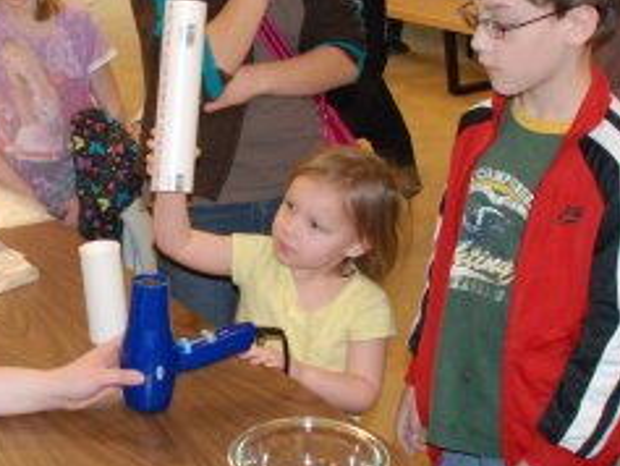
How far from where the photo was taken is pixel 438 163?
528 cm

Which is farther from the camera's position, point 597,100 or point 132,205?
point 132,205

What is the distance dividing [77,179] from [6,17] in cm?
47

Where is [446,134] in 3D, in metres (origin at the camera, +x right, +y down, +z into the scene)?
(0.57, -0.42, 5.66)

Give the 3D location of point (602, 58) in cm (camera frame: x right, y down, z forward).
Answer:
(45, -27, 207)

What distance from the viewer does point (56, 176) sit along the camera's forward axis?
2655 millimetres

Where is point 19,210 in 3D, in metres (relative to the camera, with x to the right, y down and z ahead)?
(-0.53, -0.04, 2.32)

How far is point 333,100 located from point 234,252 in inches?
33.8

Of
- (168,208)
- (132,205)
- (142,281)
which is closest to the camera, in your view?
(142,281)

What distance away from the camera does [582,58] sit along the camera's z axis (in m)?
1.67

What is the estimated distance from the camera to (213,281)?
2183 millimetres

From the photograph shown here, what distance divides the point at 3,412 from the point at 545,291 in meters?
0.68

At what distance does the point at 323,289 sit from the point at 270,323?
93 mm

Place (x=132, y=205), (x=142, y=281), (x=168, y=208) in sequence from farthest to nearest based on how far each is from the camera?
(x=132, y=205) → (x=168, y=208) → (x=142, y=281)

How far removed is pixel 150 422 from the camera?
1.56 meters

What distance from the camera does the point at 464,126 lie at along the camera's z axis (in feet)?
6.00

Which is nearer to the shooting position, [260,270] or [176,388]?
[176,388]

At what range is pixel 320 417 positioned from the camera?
1.55m

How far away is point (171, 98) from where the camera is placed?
1578mm

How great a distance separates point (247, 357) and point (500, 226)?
0.37m

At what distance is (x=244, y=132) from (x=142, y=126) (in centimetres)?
27

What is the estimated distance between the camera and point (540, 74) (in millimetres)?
1641
